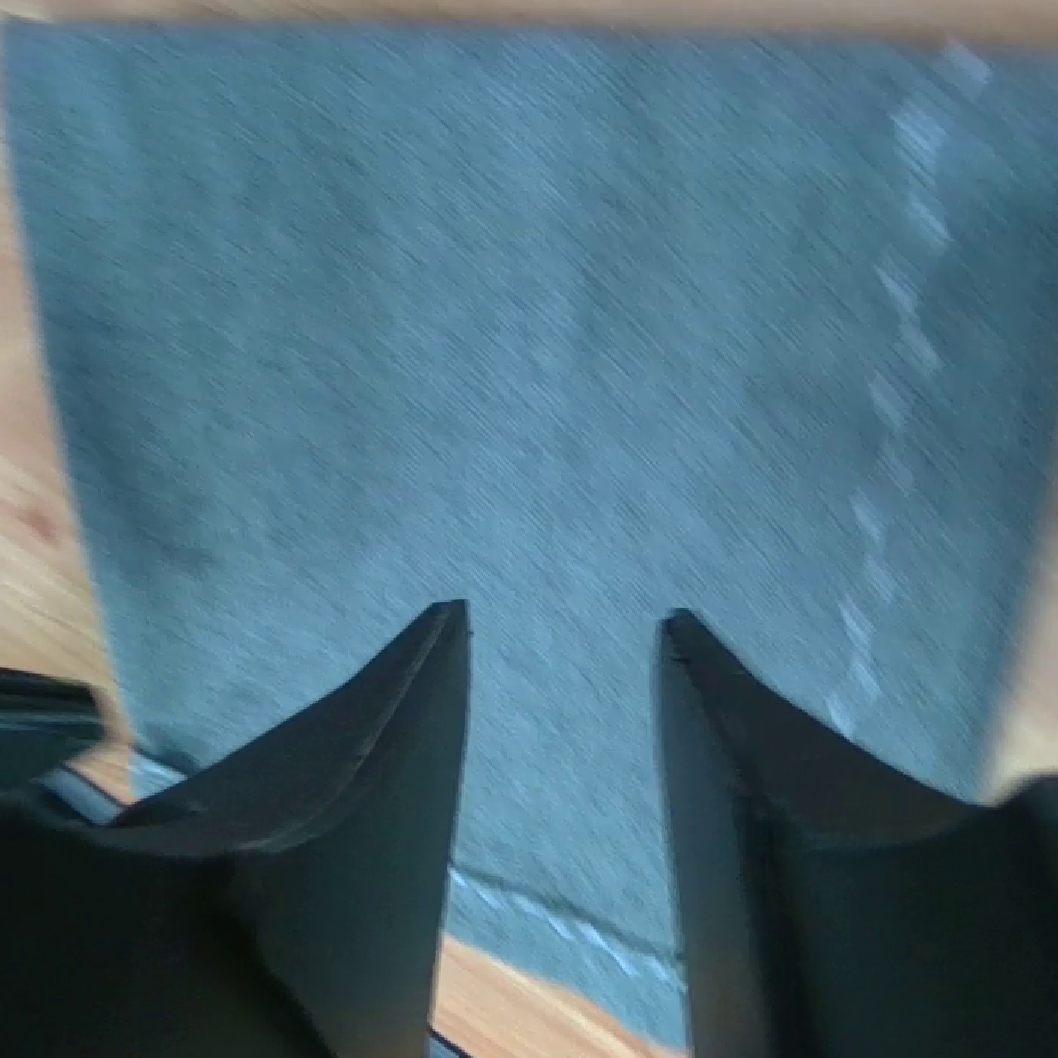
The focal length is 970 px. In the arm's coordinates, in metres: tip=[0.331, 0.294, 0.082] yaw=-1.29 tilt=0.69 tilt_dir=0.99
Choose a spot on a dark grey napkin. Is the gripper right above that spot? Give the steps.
Dark grey napkin: pixel (563, 325)
Going straight down, the gripper lands at: (710, 489)
Gap right in the image: about -0.034 m
Gap up in the image: about 0.032 m
Image right, in the arm's axes = (cos(yaw), sin(yaw)) = (cos(-1.29), sin(-1.29)) = (0.277, -0.961)
Image up, in the arm's axes = (-sin(yaw), cos(yaw)) = (0.961, 0.277)
Move = gap right * image right + gap up * image up = -0.034 * (0.277, -0.961) + 0.032 * (0.961, 0.277) = (0.021, 0.042) m
Target = tip + move = (0.331, 0.294) + (0.021, 0.042) = (0.352, 0.336) m
Length of the move = sqrt(0.021^2 + 0.042^2) = 0.047 m
Lined up (within 0.02 m)? 0.047 >= 0.02, so no
